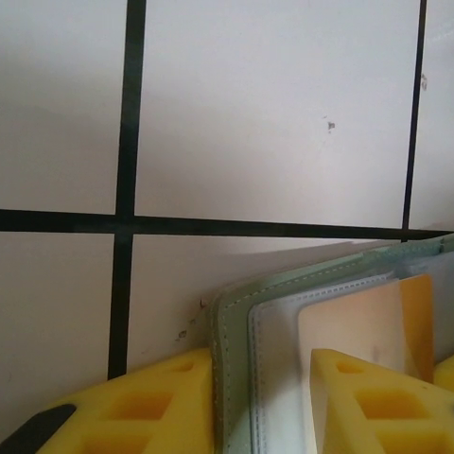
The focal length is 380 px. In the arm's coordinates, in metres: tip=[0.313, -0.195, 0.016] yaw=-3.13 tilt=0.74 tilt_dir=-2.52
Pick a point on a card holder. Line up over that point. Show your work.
Card holder: at (229, 378)
Going straight down, the gripper lands at: (265, 365)
Error right in the picture ~ -0.010 m
Error up in the picture ~ -0.001 m
Picture right, in the arm's axes = (cos(yaw), sin(yaw)) = (cos(-3.13), sin(-3.13)) = (-1.000, -0.012)
Picture up, in the arm's axes = (-sin(yaw), cos(yaw)) = (0.012, -1.000)
Move = error right * picture right + error up * picture up = -0.010 * (-1.000, -0.012) + (-0.001) * (0.012, -1.000) = (0.010, 0.001) m
New position = tip + move = (0.313, -0.195) + (0.010, 0.001) = (0.323, -0.194) m
Length of the move = sqrt(0.010**2 + 0.001**2) = 0.010 m
Lined up to begin with (within 0.02 m)? 0.010 < 0.02, so yes
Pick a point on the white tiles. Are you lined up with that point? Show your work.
White tiles: at (271, 113)
Going straight down, the gripper lands at: (265, 365)
Error right in the picture ~ 0.007 m
Error up in the picture ~ 0.064 m
Picture right, in the arm's axes = (cos(yaw), sin(yaw)) = (cos(-3.13), sin(-3.13)) = (-1.000, -0.012)
Picture up, in the arm's axes = (-sin(yaw), cos(yaw)) = (0.012, -1.000)
Move = error right * picture right + error up * picture up = 0.007 * (-1.000, -0.012) + 0.064 * (0.012, -1.000) = (-0.006, -0.064) m
New position = tip + move = (0.313, -0.195) + (-0.006, -0.064) = (0.307, -0.259) m
Length of the move = sqrt((-0.006)**2 + (-0.064)**2) = 0.064 m
Lined up (within 0.02 m)? 0.064 >= 0.02, so no
